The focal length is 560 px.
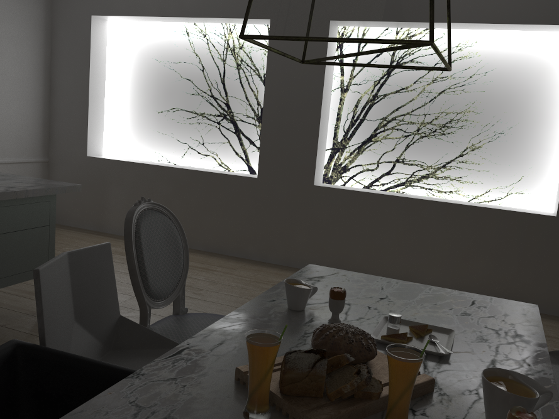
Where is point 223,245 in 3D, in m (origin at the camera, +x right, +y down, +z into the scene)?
(-0.48, 0.31, 4.78)

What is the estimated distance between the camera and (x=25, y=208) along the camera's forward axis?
2792mm

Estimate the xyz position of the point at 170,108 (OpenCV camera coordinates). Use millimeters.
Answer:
(-1034, -957, 5296)

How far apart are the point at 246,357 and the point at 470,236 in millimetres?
3068

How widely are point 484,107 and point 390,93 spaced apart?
0.74m

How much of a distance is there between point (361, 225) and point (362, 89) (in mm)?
1151

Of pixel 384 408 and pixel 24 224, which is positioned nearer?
pixel 384 408

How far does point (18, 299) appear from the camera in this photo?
325cm

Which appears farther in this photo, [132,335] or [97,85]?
[97,85]

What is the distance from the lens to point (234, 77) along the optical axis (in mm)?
5022

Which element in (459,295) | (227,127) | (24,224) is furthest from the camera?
(227,127)

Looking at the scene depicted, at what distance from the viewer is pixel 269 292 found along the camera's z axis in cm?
186

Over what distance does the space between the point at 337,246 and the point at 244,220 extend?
0.83 metres

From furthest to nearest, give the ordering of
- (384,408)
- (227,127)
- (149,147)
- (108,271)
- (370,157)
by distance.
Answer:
(149,147), (227,127), (370,157), (108,271), (384,408)

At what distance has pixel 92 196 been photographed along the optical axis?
5240mm

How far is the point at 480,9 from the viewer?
384cm

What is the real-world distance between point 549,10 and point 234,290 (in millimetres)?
2804

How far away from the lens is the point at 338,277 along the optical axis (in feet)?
6.95

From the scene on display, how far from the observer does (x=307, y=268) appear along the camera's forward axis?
87.4 inches

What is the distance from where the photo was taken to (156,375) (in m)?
1.20

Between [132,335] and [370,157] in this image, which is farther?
[370,157]

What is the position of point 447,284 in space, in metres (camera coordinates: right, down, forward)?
(1.25, 0.56, 4.12)

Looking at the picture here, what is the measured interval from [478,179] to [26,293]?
10.9ft
